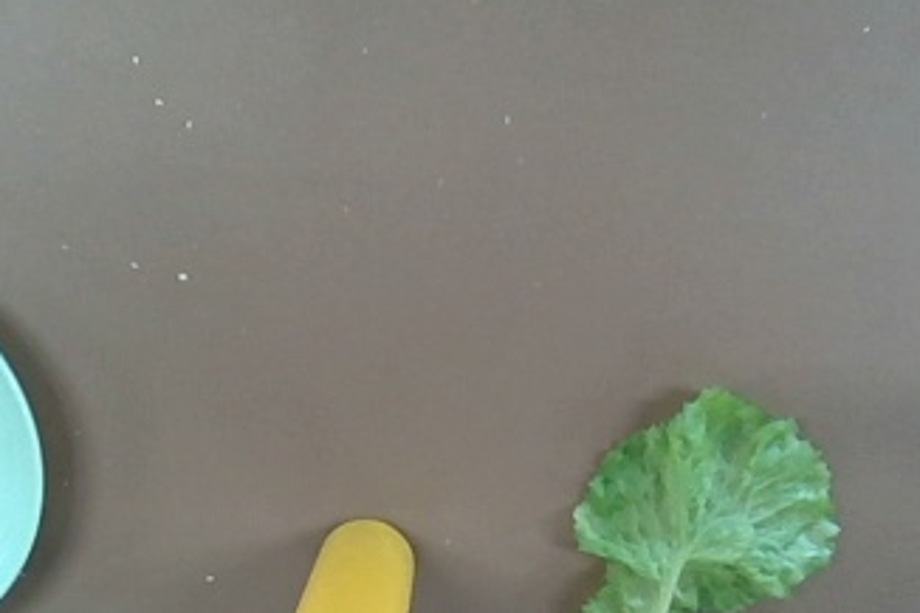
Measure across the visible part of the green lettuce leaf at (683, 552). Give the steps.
Physical span ≈ 10.2 cm
Edge pixels: (599, 465), (738, 610)
Span in pixels = sqrt((738 - 599)^2 + (610 - 465)^2) = 201 px
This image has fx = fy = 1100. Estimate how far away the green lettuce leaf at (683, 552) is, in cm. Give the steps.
Distance from the camera = focal length * physical span / span in pixels = 1100 * 10.2 / 201 = 55.8 cm
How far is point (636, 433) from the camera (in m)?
0.525
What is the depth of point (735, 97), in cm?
48.2
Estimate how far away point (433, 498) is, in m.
0.535
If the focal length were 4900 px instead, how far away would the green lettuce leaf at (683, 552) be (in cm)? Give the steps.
Distance from the camera = focal length * physical span / span in pixels = 4900 * 10.2 / 201 = 248.7 cm
